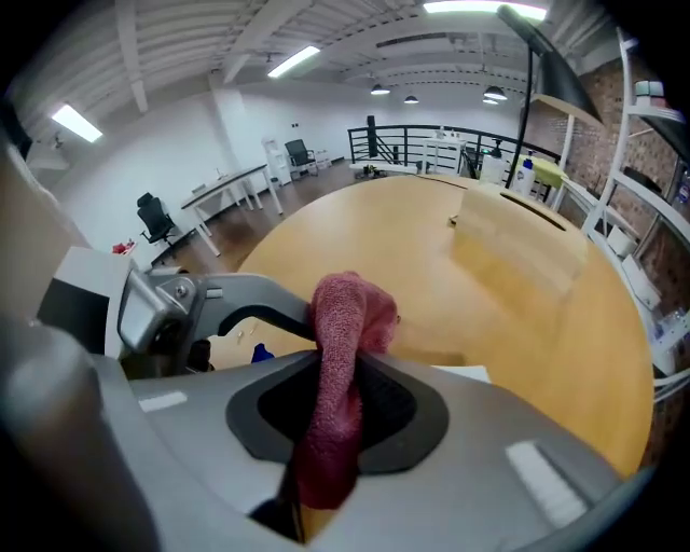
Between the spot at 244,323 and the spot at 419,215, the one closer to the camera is the spot at 244,323.
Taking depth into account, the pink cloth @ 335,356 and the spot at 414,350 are 10.8 centimeters apart.
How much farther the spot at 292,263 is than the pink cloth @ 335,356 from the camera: 19.6 centimeters.
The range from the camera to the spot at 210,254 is 197.2 centimeters.
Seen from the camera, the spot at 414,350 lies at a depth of 15.5 centimeters.
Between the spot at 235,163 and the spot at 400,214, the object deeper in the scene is the spot at 235,163.
